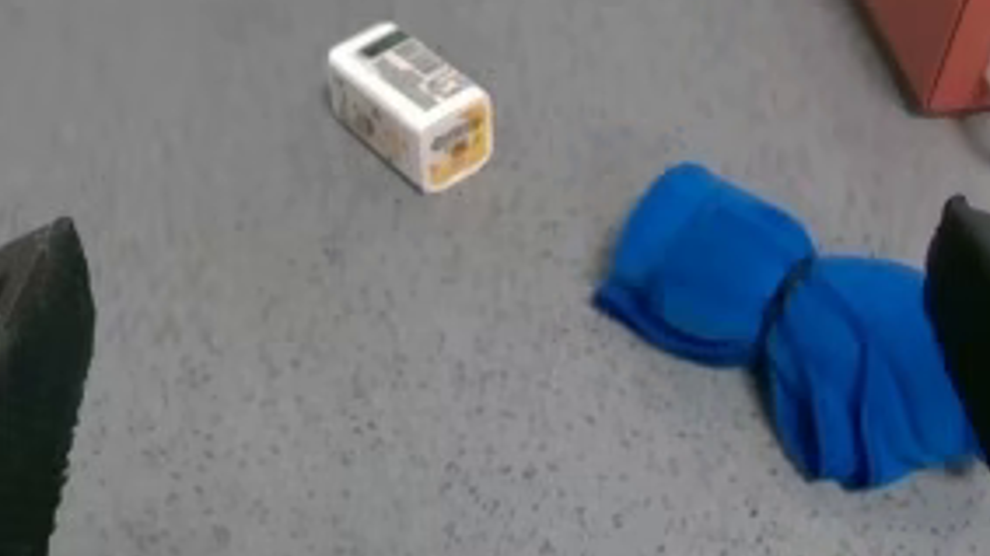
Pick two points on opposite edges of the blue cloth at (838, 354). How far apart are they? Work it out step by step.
Actual size ≈ 15.4 cm
Edge pixels: (644, 194), (963, 457)
Size in the image = √((963 - 644)² + (457 - 194)²) = 413 px
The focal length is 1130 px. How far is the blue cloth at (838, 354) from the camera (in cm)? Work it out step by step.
Depth = focal length × actual size / size in the image = 1130 × 15.4 / 413 = 42.1 cm
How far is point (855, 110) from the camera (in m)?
0.55
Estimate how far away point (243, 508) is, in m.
0.43
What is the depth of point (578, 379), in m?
0.46
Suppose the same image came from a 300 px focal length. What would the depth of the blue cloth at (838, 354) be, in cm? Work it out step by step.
Depth = focal length × actual size / size in the image = 300 × 15.4 / 413 = 11.2 cm
